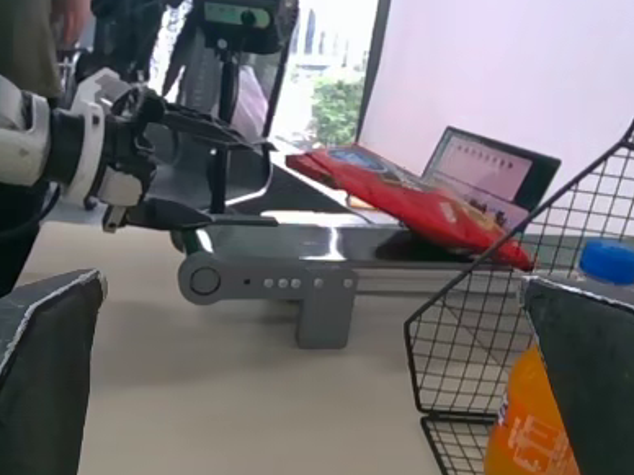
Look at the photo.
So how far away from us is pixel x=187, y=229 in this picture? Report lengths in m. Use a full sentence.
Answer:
Pixel x=187, y=229 appears at a camera distance of 0.520 m.
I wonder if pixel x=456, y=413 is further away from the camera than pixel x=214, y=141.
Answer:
Nope.
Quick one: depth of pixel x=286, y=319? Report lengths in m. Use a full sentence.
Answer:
The camera sees pixel x=286, y=319 at a depth of 0.538 m.
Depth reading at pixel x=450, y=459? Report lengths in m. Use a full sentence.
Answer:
The photo places pixel x=450, y=459 at a depth of 0.399 m.
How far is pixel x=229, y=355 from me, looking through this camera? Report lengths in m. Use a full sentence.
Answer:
Pixel x=229, y=355 sits 0.471 m from the camera.
